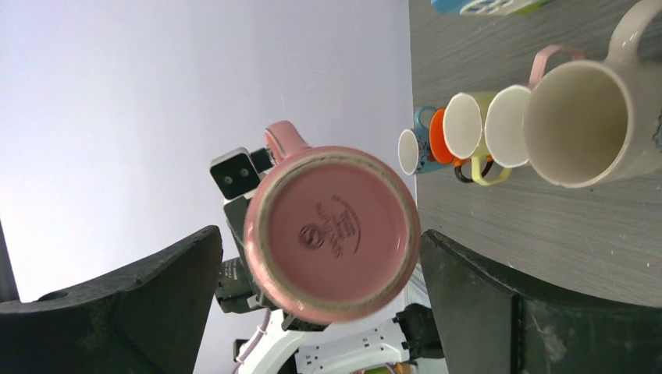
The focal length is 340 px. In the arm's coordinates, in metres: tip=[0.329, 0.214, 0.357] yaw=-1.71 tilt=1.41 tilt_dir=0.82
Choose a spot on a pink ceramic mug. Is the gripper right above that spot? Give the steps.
Pink ceramic mug: pixel (332, 229)
Spot straight below the gripper: (333, 230)
Offset right in the image ≈ -0.003 m
Offset up in the image ≈ 0.000 m
Image right, in the arm's axes = (cos(yaw), sin(yaw)) = (cos(-1.71), sin(-1.71)) = (-0.139, -0.990)
Image up, in the arm's axes = (-sin(yaw), cos(yaw)) = (0.990, -0.139)
Move = offset right × image right + offset up × image up = -0.003 × (-0.139, -0.990) + 0.000 × (0.990, -0.139) = (0.000, 0.003) m
Goal = tip + move = (0.329, 0.214) + (0.000, 0.003) = (0.329, 0.217) m
Distance to move = √(0.000² + 0.003²) = 0.003 m
Lined up (within 0.02 m)? 0.003 < 0.02, so yes
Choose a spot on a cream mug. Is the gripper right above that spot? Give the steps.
Cream mug: pixel (592, 122)
Spot straight below the gripper: (333, 230)
Offset right in the image ≈ -0.106 m (measured in the arm's xy plane; from this camera angle, the point appears right of the landing spot)
Offset up in the image ≈ 0.038 m
Image right, in the arm's axes = (cos(yaw), sin(yaw)) = (cos(-1.71), sin(-1.71)) = (-0.139, -0.990)
Image up, in the arm's axes = (-sin(yaw), cos(yaw)) = (0.990, -0.139)
Move = offset right × image right + offset up × image up = -0.106 × (-0.139, -0.990) + 0.038 × (0.990, -0.139) = (0.052, 0.100) m
Goal = tip + move = (0.329, 0.214) + (0.052, 0.100) = (0.381, 0.314) m
Distance to move = √(0.052² + 0.100²) = 0.113 m
Lined up (within 0.02 m)? 0.113 ≥ 0.02, so no
